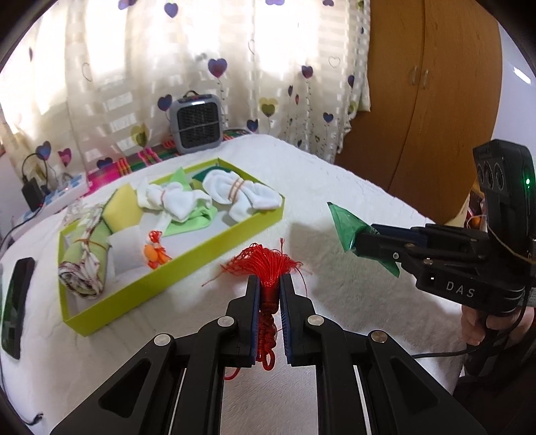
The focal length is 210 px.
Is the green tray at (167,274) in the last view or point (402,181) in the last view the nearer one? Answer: the green tray at (167,274) in the last view
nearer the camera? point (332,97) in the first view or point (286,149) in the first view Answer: point (286,149) in the first view
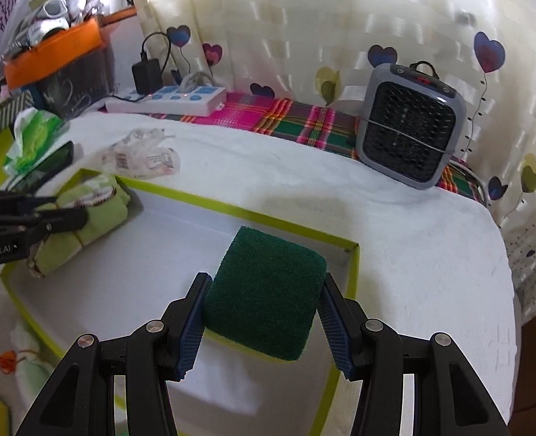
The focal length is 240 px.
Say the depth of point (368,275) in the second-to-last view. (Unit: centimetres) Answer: 20.8 cm
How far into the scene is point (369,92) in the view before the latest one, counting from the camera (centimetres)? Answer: 73.9 cm
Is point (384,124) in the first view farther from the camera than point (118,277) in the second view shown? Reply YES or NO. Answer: YES
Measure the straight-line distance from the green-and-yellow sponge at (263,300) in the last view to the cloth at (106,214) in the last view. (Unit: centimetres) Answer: 15.6 cm
